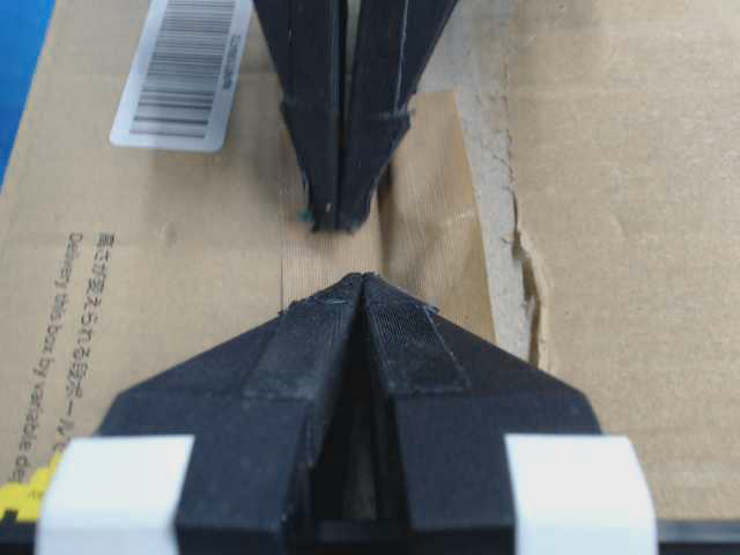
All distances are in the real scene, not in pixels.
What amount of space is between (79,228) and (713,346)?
13.0cm

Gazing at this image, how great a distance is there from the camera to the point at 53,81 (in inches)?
6.66

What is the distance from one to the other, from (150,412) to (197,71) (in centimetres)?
11.4

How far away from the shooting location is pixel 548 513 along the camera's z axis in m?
0.061

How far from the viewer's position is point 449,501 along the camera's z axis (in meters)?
0.062

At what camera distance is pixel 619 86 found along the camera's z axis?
16.4 cm

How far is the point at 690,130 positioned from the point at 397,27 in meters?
0.075

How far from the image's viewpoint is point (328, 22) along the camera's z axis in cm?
12.5

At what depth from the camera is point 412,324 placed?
0.358 ft

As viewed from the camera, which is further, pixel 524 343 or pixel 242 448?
pixel 524 343

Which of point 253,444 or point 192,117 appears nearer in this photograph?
point 253,444

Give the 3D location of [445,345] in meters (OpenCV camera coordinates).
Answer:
(0.012, 0.010, 0.097)

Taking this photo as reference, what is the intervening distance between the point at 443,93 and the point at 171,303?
75mm

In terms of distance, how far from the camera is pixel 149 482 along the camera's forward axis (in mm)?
64

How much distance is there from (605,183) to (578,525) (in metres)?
0.108

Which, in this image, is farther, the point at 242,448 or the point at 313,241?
the point at 313,241

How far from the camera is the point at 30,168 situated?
0.160 meters

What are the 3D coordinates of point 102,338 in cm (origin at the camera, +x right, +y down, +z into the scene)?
(-5.0, 1.3, 14.4)

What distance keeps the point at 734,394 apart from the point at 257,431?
0.351 feet

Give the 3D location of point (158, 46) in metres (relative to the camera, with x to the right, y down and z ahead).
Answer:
(-0.046, -0.053, 0.171)

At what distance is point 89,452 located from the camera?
0.067 m
